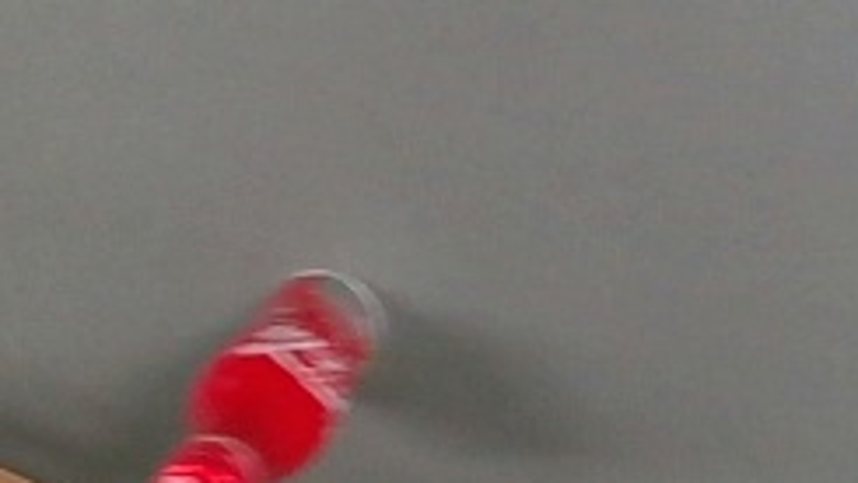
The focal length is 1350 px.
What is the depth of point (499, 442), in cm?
60.7
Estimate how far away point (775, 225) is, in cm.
57.7
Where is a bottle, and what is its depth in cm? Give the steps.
Location: (267, 407)
Opposite edges: (216, 357), (317, 453)
Apparent size = √((317 − 216)² + (453 − 357)²) = 139 px
True size ≈ 5.0 cm
Depth = focal length × true size ÷ apparent size = 1350 × 5.0 ÷ 139 = 48.6 cm
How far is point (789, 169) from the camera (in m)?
0.571
